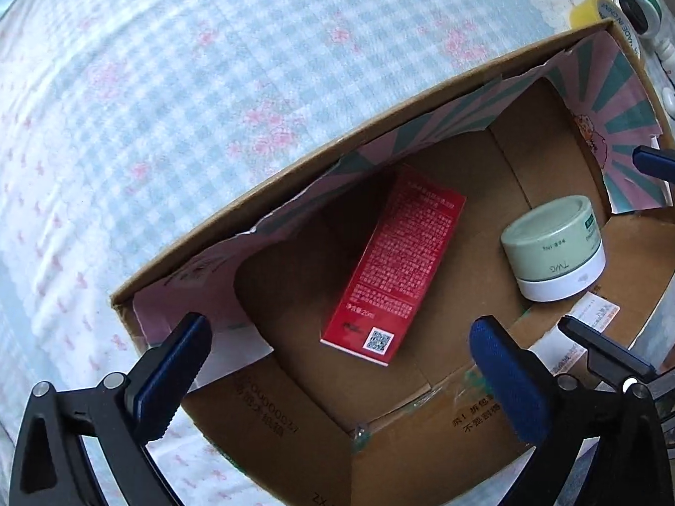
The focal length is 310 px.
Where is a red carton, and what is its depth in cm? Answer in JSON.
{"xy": [370, 320], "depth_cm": 15.3}
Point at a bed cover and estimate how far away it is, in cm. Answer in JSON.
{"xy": [166, 66], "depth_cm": 17.9}
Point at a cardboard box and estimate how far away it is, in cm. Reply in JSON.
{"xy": [285, 415], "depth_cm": 14.8}
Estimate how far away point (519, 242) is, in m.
0.161
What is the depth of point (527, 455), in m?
0.102
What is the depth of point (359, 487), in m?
0.136
